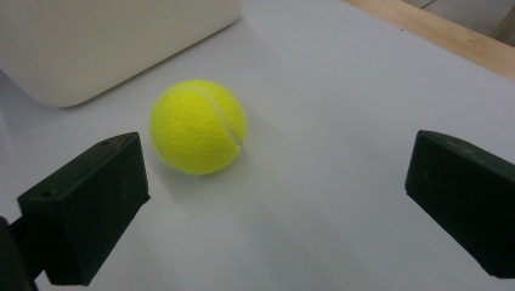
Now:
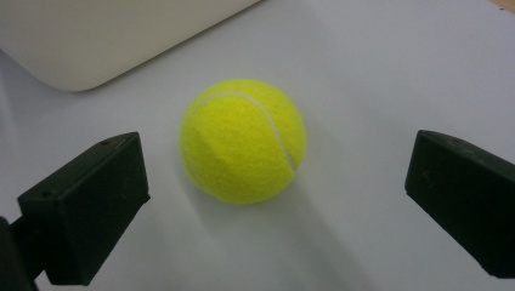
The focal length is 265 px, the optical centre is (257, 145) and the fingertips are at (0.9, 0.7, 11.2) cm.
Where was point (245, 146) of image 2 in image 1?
[195, 121]
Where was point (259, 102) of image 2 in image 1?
[205, 91]
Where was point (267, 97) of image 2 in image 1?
[211, 89]
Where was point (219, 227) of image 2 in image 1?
[186, 200]
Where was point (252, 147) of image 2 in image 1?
[200, 121]
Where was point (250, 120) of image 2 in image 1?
[198, 103]
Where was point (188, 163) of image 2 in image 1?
[156, 140]
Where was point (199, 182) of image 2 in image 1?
[165, 155]
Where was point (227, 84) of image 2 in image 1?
[183, 82]
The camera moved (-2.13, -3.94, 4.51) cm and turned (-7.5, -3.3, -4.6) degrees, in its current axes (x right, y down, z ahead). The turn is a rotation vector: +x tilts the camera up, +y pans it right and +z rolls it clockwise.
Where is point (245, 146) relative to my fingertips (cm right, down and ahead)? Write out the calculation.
Same point in image 1: (195, 121)
Lens distortion: small
With the camera's turn undone = (195, 121) rotated by (7.5, 3.3, 4.6) degrees = (213, 82)
Shift in y = 82 - 146 = -64 px
Pixels from centre = 82 - 145 = -63 px
Depth = (focal length * move down - pixels from centre * move ahead) / shift = (265 * (-3.94) - (-63) * 4.51) / (-64) = (-1044.1 - (-284.13)) / (-64) = -759.97 / (-64) = 11.9 cm
Right of the camera = (x - centre x) * depth / focal length = (245 - 257) * 11.9 / 265 = -0.5 cm
Down from the camera = (y - centre y) * depth / focal length = (146 - 145) * 11.9 / 265 = 0.0 cm
From the fingertips = (right, down, depth) - fingertips = (-0.5, 0.0, 11.9) - (0.9, 0.7, 11.2) = (-1.4, -0.7, 0.7) cm
Is that point where the fingertips would close? maybe
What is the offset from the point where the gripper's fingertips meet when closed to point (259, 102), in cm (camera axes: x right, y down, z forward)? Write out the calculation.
Same point in image 1: (205, 91)
Lens distortion: small
With the camera's turn undone = (205, 91) rotated by (7.5, 3.3, 4.6) degrees = (225, 51)
Shift in y = 51 - 102 = -51 px
Pixels from centre = 51 - 145 = -94 px
Depth = (focal length * move down - pixels from centre * move ahead) / shift = (265 * (-3.94) - (-94) * 4.51) / (-51) = (-1044.1 - (-423.94)) / (-51) = -620.16 / (-51) = 12.2 cm
Right of the camera = (x - centre x) * depth / focal length = (259 - 257) * 12.2 / 265 = 0.1 cm
Down from the camera = (y - centre y) * depth / focal length = (102 - 145) * 12.2 / 265 = -2.0 cm
From the fingertips = (right, down, depth) - fingertips = (0.1, -2.0, 12.2) - (0.9, 0.7, 11.2) = (-0.8, -2.7, 1.0) cm
Is that point where the fingertips would close? no
